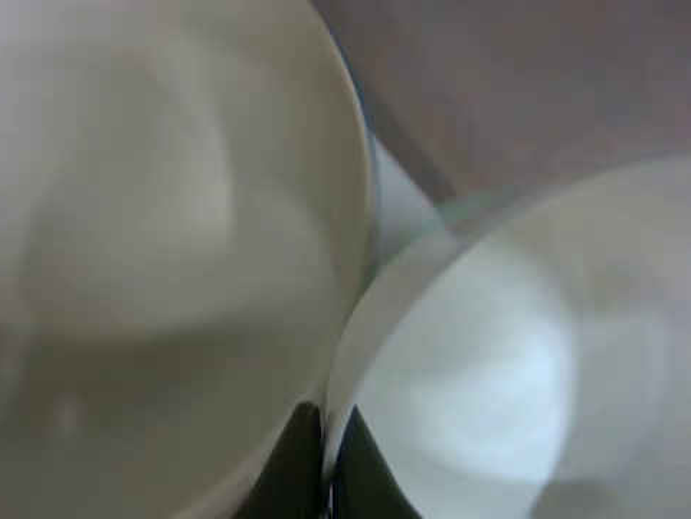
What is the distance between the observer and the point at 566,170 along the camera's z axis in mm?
222

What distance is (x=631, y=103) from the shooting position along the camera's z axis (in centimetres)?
23.1

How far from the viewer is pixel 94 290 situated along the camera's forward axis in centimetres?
17.8

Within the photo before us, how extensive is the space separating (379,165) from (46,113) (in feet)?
0.441

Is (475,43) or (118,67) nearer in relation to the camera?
(118,67)

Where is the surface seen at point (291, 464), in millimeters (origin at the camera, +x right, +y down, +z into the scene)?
(-8, 30, 68)

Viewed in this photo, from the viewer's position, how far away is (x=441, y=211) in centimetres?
20.9

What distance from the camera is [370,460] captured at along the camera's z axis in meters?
0.069

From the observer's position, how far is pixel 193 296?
181mm

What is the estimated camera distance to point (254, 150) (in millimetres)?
182

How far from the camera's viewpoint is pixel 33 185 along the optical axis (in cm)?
17.6

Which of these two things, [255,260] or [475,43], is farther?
[475,43]

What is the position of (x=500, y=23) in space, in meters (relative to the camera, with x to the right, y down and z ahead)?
(0.075, -0.114, 0.227)

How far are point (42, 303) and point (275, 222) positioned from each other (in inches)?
3.71

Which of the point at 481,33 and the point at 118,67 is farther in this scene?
the point at 481,33

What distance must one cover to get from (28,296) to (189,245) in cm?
6.3

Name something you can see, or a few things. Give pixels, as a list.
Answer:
- cream bowl (518, 332)

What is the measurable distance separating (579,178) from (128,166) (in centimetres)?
20.0
